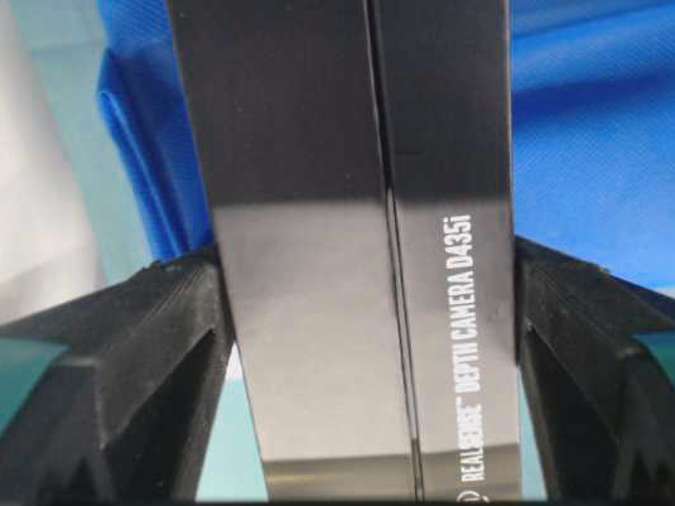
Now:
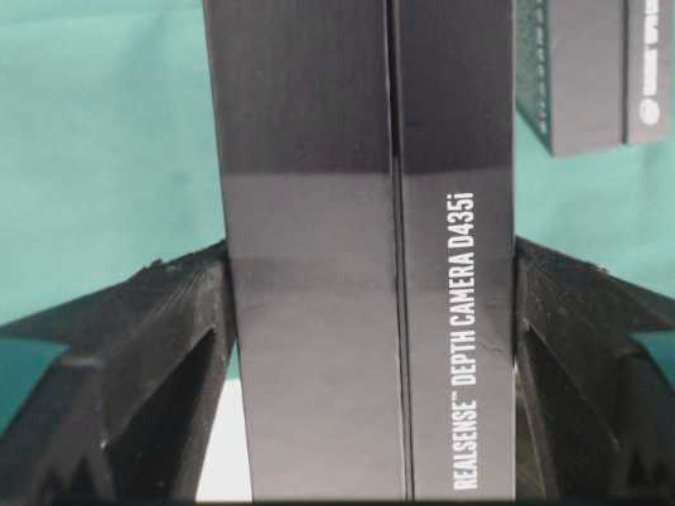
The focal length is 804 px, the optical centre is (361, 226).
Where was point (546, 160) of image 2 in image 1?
out of view
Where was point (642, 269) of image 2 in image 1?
out of view
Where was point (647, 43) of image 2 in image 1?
out of view
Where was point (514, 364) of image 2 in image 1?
moved
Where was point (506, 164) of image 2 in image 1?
moved
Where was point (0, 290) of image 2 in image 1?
out of view
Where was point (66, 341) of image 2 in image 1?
on the gripper
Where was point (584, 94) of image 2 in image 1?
out of view
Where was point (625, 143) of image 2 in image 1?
out of view
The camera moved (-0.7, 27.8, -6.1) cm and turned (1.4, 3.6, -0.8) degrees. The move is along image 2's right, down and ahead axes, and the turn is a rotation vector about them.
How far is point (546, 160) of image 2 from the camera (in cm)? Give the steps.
Same point in image 1: out of view, so can't triangulate
Estimated depth ≈ 46.2 cm
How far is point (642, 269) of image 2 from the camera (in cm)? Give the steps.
Same point in image 1: out of view, so can't triangulate
Estimated depth ≈ 50.3 cm
